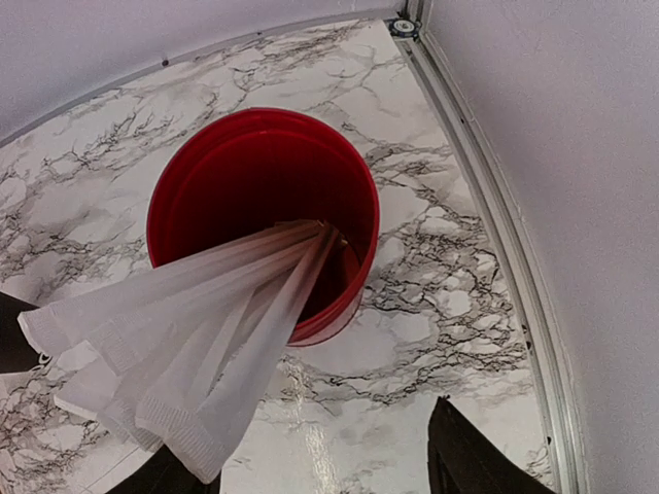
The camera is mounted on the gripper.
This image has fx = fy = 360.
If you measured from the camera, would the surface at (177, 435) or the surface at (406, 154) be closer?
the surface at (177, 435)
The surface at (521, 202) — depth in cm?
33.8cm
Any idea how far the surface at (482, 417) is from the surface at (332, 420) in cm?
12.3cm
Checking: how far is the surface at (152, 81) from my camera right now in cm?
37.6cm
